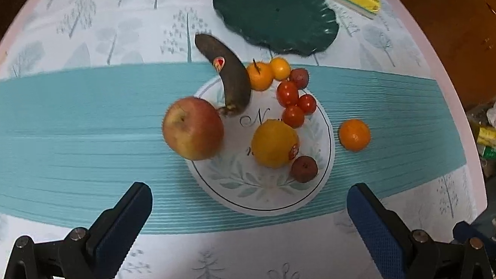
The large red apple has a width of 6.5 centimeters.
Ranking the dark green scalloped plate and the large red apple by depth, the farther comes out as the dark green scalloped plate.
